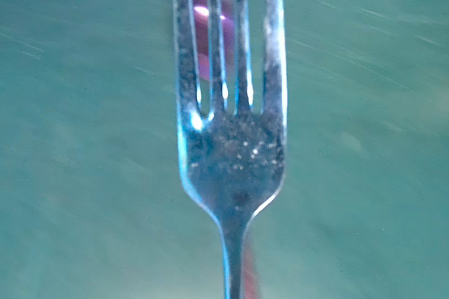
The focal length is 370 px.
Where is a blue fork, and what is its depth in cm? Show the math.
Position in the image: (218, 173)
Endpoints: (179, 162), (283, 158)
Size in the image = sqrt((283 - 179)^2 + (162 - 158)^2) = 104 px
Physical size: about 2.4 cm
Distance from the camera = focal length * physical size / size in the image = 370 * 2.4 / 104 = 8.5 cm
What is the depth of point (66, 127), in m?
0.231
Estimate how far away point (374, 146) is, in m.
0.287
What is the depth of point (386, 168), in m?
0.289
